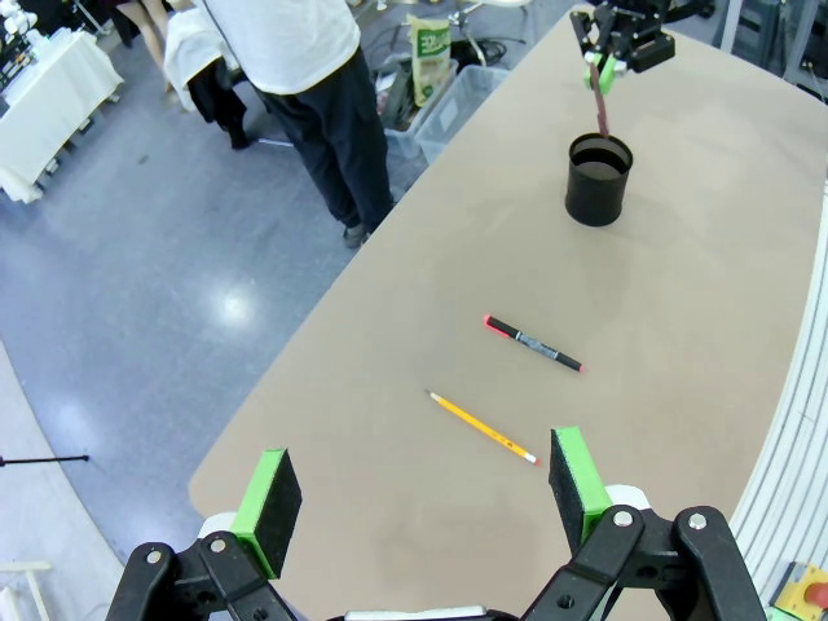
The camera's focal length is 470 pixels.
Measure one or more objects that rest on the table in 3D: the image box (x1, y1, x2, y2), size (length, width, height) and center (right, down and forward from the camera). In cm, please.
1. black cup: [565, 133, 633, 226], [9.4, 8.1, 9.7], [24.3, -17.0, 57.7] cm

